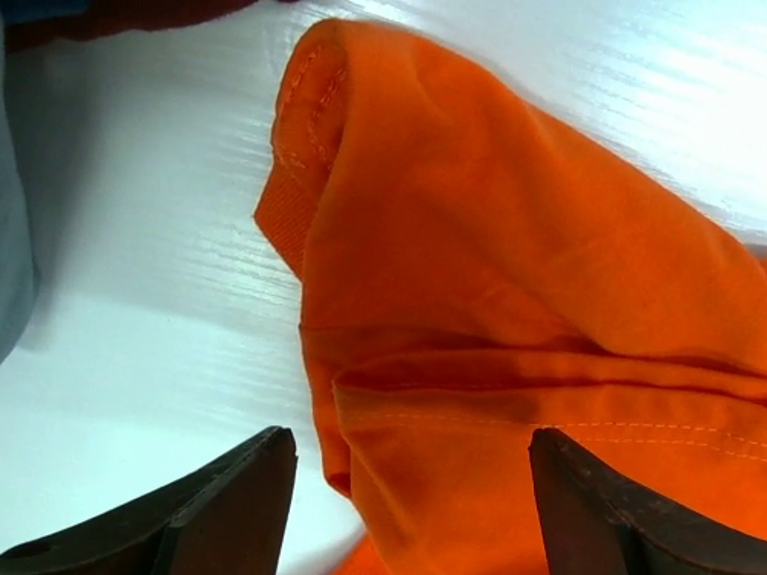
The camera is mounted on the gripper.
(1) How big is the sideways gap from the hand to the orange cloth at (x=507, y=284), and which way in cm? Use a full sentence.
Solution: The left/right gap between the gripper fingers and the orange cloth at (x=507, y=284) measures 2.4 centimeters to the right.
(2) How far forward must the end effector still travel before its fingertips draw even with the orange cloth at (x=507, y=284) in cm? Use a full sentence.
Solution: Ignoring sideways offset, the orange cloth at (x=507, y=284) is ahead of the fingertips along the gripper's axis by 3.0 centimeters.
